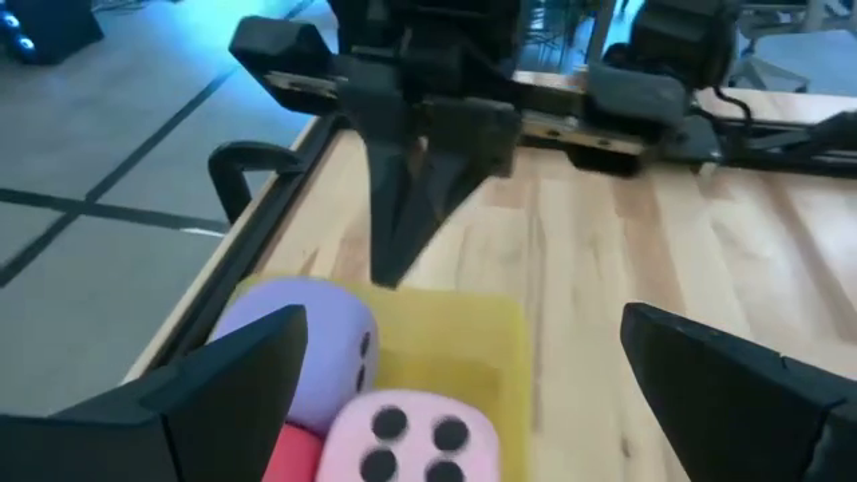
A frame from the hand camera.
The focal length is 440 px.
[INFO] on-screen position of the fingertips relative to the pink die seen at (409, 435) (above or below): above
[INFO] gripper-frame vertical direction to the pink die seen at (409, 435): down
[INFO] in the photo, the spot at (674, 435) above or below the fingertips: below
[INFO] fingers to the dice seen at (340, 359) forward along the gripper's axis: 10.8 centimetres
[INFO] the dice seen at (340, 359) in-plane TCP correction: left by 6.1 centimetres, down by 8.6 centimetres
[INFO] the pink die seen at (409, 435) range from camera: 19.9 centimetres
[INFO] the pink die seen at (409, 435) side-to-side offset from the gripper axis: left by 2.1 centimetres
